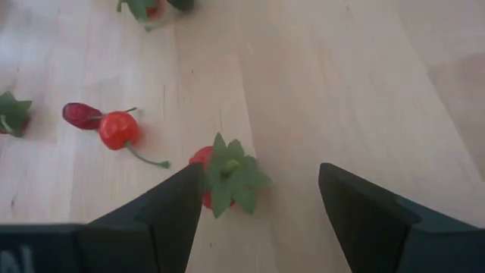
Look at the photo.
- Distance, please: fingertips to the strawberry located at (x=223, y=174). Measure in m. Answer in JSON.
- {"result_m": 0.021}
